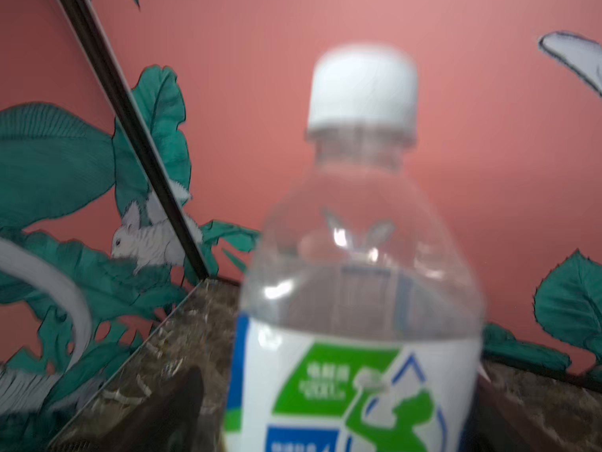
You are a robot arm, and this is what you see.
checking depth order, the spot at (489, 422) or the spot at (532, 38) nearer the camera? The spot at (489, 422) is nearer.
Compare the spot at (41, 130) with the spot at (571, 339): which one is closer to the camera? The nearer one is the spot at (571, 339).
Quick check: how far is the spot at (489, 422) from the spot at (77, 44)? It comes to 81.7 centimeters.
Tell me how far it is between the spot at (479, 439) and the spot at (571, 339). They're about 63.9 centimeters apart.
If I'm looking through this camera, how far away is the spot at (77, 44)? It's 58.6 centimeters away.
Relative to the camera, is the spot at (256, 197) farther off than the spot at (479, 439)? Yes
